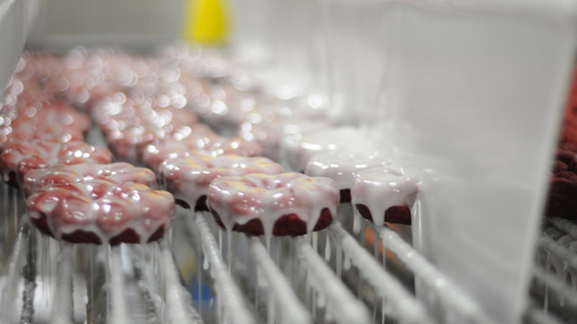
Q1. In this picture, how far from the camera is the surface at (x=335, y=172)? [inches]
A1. 23.2 inches or so.

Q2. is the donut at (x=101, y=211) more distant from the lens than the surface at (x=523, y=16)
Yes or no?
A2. yes

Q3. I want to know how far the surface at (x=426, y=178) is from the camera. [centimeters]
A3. That's 53.7 centimeters.

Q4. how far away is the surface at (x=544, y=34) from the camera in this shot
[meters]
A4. Somewhere near 0.425 meters.

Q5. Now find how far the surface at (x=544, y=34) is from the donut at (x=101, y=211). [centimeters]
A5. It comes to 25.6 centimeters.

